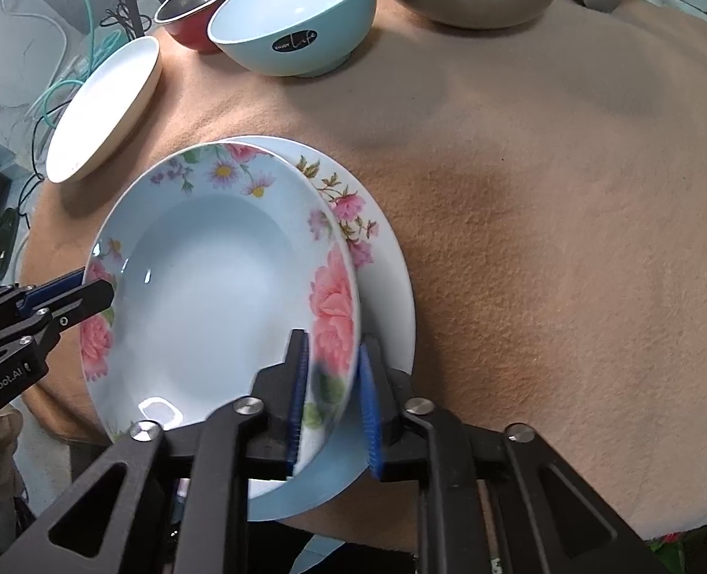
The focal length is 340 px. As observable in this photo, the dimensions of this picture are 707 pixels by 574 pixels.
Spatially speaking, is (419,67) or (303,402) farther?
(419,67)

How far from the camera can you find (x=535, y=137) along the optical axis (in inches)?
5.94

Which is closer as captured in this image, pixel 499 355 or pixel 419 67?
pixel 499 355

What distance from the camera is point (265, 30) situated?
0.18m

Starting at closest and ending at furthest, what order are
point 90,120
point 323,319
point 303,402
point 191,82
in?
point 303,402 < point 323,319 < point 191,82 < point 90,120

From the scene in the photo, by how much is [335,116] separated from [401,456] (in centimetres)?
17.8

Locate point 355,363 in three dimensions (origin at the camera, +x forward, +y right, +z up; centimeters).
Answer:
(11.3, 0.1, -2.6)

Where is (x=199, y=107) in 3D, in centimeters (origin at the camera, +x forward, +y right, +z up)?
(21.2, -11.6, 13.5)

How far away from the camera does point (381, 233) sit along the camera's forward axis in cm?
13.5

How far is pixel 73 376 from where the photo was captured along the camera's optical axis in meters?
0.20

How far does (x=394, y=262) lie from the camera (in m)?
0.13

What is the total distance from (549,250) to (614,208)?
0.05 m

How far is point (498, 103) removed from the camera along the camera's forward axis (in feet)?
0.52

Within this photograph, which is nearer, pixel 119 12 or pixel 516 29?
pixel 516 29

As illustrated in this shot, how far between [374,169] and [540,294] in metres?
0.10

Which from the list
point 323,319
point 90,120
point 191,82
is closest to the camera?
point 323,319

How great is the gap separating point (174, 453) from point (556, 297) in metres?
0.16

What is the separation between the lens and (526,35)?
161 millimetres

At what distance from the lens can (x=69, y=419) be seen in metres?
0.20

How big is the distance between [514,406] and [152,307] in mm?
201

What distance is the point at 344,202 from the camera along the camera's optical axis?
14.3 cm

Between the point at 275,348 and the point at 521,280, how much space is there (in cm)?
11.8

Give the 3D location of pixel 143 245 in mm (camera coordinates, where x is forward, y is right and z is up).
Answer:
(176, -127, 23)
